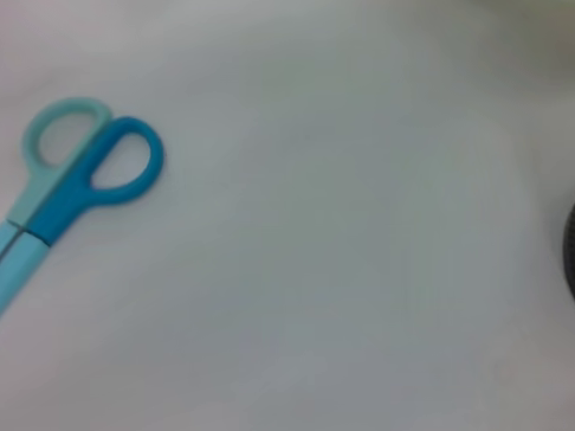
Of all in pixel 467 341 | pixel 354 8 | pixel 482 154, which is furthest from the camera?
pixel 354 8

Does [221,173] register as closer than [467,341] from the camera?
No

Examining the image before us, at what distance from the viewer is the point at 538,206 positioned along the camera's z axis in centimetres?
23.2

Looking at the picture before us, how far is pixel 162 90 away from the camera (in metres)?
0.273

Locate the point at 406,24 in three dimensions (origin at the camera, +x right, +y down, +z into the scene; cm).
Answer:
(4.6, -7.3, 27.2)

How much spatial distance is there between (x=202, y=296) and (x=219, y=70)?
0.090 m

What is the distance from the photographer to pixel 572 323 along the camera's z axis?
0.215m

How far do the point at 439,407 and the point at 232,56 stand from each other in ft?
0.491

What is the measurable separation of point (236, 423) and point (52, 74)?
15.4 cm

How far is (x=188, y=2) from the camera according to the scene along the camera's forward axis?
0.952 feet

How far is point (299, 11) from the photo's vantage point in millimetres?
281

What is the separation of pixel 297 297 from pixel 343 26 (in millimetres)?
111

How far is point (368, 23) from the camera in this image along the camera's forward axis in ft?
0.901

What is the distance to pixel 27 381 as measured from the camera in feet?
0.754

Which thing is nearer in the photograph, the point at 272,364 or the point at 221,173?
the point at 272,364

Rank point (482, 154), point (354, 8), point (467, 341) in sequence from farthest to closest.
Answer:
point (354, 8) → point (482, 154) → point (467, 341)

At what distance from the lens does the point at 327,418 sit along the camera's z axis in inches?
8.36

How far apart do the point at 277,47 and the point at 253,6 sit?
0.023 m

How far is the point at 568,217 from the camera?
0.229 meters

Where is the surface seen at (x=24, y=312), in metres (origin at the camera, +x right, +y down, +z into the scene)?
(-0.085, 0.031, 0.240)

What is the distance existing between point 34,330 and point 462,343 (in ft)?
0.443

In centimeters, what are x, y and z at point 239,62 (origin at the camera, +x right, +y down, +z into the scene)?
(-1.8, -5.9, 27.4)

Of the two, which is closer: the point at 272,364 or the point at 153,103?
the point at 272,364
